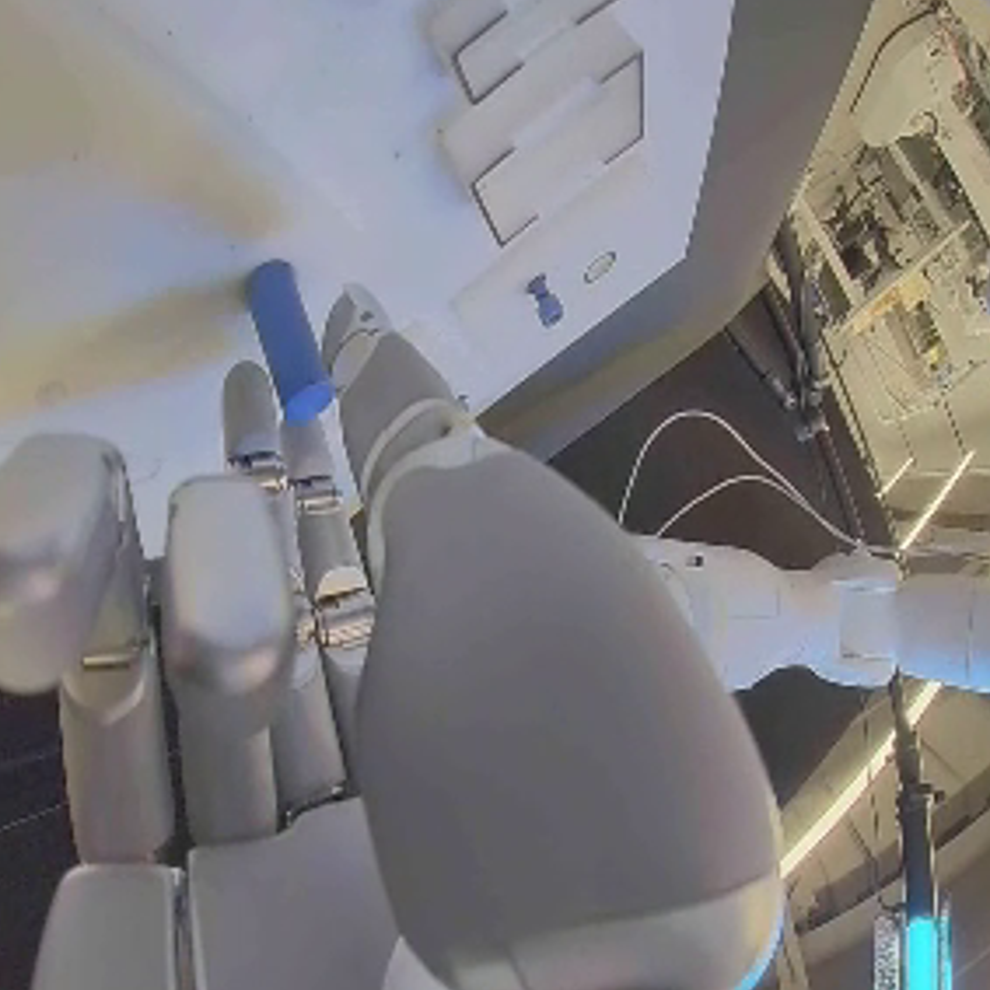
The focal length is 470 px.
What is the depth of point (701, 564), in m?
0.370
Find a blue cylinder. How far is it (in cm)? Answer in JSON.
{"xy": [274, 302], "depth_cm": 13.1}
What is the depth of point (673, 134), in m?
0.184
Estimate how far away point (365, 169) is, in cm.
13.5
